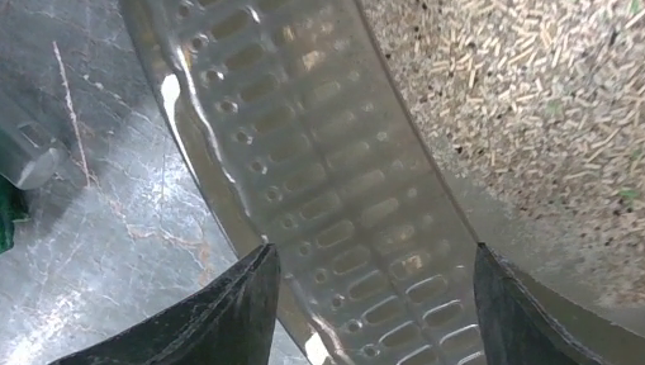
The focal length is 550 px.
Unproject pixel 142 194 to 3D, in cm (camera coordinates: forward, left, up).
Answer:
(27.0, 8.4, -0.6)

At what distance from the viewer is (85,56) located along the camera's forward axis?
0.262 m

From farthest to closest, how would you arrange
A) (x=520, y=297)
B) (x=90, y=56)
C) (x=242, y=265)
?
(x=90, y=56), (x=242, y=265), (x=520, y=297)

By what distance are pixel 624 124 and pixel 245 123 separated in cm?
15.0

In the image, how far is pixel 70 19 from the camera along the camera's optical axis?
26.0cm

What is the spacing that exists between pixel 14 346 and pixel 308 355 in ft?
0.662

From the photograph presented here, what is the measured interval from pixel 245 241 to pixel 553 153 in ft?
0.428

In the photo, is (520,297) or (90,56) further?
(90,56)

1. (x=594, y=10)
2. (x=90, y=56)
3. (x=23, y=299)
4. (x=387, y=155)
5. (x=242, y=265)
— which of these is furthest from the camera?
(x=23, y=299)

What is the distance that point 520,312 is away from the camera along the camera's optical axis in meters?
0.096

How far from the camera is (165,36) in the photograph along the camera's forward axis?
0.564 feet

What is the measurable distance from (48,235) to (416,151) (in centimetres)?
20.6

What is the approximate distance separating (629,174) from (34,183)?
264 millimetres

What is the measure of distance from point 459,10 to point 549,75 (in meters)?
0.045

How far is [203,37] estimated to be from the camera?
16.9 cm

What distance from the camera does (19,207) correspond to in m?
0.282

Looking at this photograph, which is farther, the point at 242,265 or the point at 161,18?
the point at 161,18

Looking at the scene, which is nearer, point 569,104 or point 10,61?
point 569,104

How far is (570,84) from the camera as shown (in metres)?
0.211

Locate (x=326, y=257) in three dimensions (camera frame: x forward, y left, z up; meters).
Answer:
(0.175, -0.002, -0.024)

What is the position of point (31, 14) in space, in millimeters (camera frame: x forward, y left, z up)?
(264, 131, 76)

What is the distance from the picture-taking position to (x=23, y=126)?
0.853 ft

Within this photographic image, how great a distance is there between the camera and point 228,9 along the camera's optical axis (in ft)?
0.544
